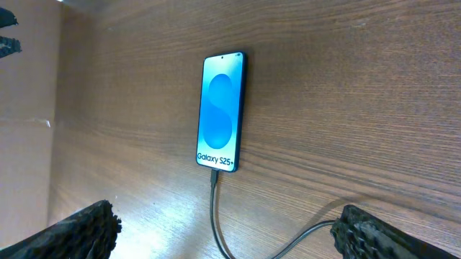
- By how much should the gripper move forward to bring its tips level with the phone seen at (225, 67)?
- 0.251m
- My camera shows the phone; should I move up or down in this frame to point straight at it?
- up
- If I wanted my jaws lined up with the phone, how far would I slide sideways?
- 0.006m to the left
